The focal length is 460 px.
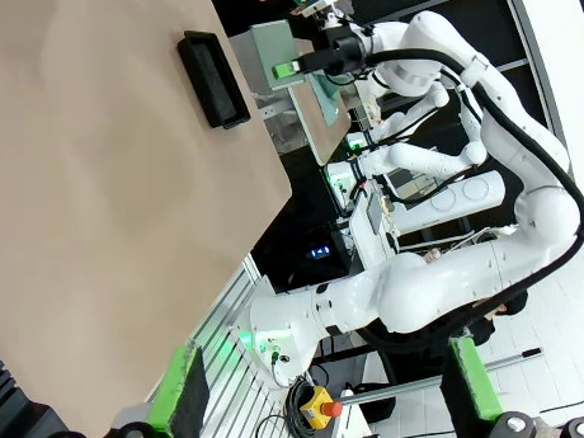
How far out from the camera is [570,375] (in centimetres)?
265.8

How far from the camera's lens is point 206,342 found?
2.716ft

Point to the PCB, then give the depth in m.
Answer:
[272,46], 0.770 m

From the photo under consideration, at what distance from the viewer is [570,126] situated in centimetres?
406.0

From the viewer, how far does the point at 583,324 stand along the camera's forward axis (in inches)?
118.85

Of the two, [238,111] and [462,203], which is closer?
[238,111]

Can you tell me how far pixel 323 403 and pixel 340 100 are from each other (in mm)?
2164

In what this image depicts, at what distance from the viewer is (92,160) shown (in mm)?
486

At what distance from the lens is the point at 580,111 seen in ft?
13.06

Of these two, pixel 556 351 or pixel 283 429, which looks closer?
pixel 283 429

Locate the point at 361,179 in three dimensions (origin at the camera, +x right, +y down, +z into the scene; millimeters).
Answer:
(316, -181, 2090)

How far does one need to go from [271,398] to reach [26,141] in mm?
751

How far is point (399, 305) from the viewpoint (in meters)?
0.83

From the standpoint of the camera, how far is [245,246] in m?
0.77

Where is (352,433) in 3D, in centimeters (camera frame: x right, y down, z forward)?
(15.9, 59.3, 117.3)

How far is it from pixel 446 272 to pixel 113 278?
59.6 centimetres

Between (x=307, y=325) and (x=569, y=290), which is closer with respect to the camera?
(x=307, y=325)

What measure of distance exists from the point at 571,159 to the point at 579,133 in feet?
0.93
